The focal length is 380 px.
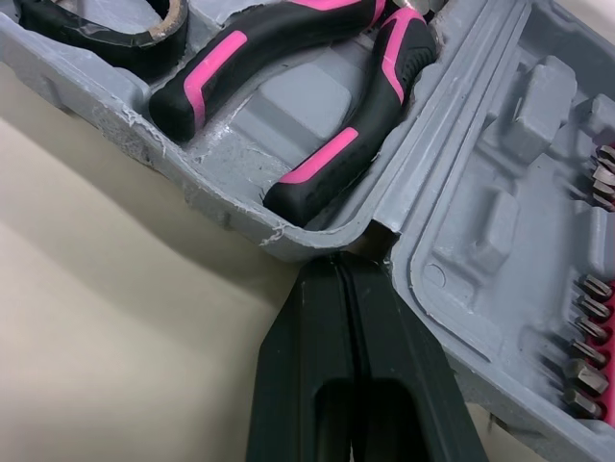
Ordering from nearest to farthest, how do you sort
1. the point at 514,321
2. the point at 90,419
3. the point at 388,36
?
the point at 90,419 → the point at 514,321 → the point at 388,36

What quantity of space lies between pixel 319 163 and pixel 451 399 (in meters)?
0.059

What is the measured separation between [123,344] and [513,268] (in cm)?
10.5

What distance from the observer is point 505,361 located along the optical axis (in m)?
0.095

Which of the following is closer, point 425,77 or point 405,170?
point 405,170

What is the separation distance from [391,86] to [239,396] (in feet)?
0.314

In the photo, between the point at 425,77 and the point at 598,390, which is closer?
the point at 598,390

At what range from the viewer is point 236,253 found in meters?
0.096

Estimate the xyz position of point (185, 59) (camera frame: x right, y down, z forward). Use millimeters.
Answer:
(-34, -49, 106)

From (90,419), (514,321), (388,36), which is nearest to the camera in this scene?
(90,419)

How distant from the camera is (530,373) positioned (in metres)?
0.096

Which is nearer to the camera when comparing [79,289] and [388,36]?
[79,289]

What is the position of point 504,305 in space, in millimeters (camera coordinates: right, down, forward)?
(55, 20, 102)

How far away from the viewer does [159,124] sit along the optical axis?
8.7cm

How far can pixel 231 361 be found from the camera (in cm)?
8.6

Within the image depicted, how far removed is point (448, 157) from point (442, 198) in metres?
0.017

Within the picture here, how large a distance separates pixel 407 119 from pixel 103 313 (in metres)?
0.097

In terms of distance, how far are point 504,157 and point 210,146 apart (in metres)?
0.096

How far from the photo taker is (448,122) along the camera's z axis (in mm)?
116

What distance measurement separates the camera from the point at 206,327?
0.087 m

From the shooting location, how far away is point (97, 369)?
0.256 ft

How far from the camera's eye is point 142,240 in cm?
9.1

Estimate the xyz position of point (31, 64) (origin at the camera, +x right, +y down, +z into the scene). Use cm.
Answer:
(-6.0, -3.6, 8.1)
